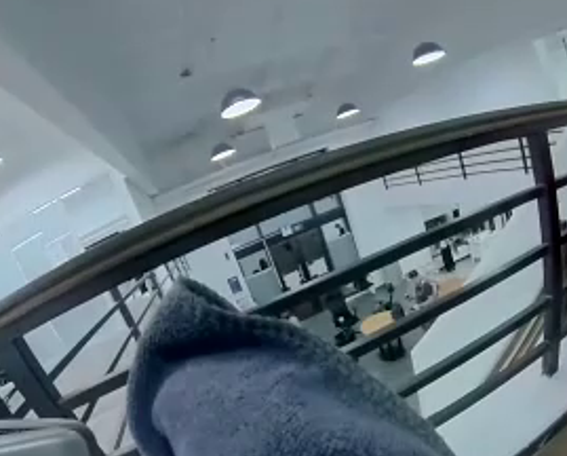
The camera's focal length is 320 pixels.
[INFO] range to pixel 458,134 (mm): 768
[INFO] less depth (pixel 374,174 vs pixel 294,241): pixel 374,174
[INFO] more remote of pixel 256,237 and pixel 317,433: pixel 256,237
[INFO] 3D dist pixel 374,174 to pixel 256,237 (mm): 8482
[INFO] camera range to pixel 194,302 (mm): 102
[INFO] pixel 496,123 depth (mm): 805
